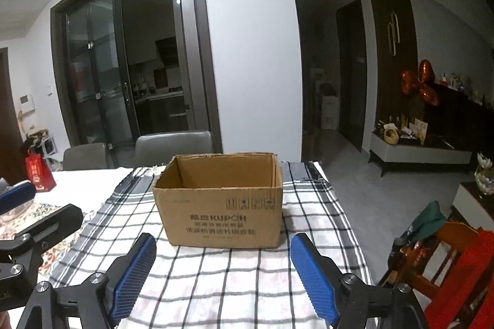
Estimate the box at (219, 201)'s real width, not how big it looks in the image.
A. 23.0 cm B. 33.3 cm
A
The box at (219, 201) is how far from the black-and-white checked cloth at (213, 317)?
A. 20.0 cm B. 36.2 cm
A
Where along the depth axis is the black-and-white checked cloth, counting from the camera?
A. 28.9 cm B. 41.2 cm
A
